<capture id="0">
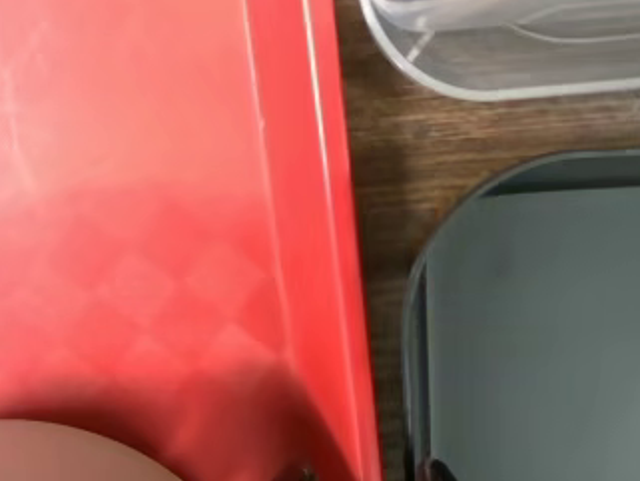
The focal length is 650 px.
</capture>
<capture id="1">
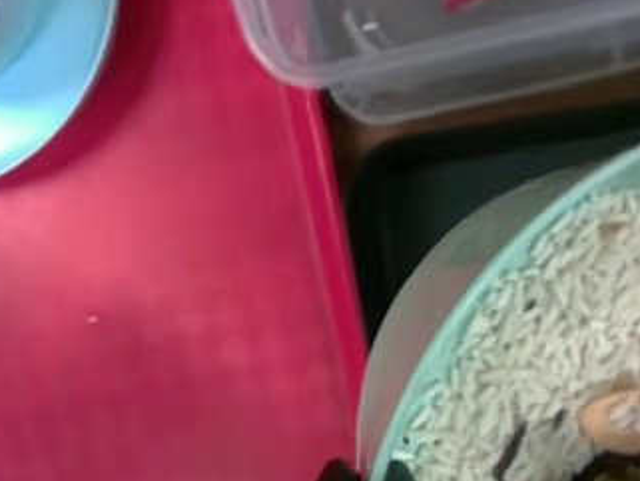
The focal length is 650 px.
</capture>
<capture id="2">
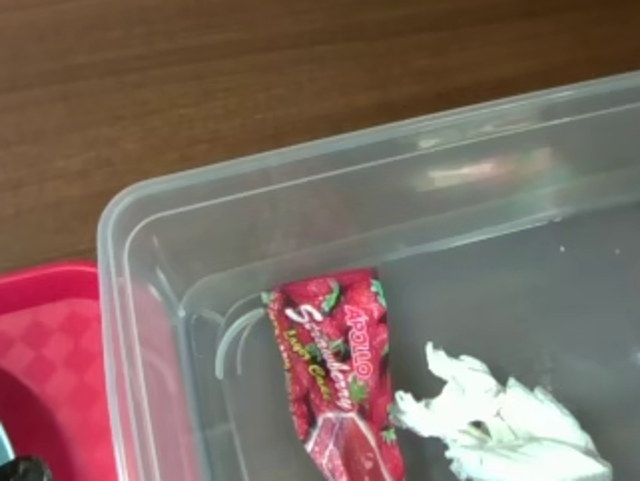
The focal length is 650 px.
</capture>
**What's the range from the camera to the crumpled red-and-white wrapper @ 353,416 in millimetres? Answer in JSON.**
{"result_mm": 279}

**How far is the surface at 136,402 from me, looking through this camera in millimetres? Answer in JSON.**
{"result_mm": 200}

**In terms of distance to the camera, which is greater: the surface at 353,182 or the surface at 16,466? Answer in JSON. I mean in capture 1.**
{"result": "surface at 16,466"}

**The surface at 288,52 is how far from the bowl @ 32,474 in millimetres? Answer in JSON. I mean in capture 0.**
{"result_mm": 89}

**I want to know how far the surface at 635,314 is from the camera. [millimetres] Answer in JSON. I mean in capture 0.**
{"result_mm": 132}

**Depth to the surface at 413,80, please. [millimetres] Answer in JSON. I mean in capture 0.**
{"result_mm": 121}

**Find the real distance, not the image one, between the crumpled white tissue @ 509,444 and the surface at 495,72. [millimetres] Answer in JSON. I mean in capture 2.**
{"result_mm": 226}

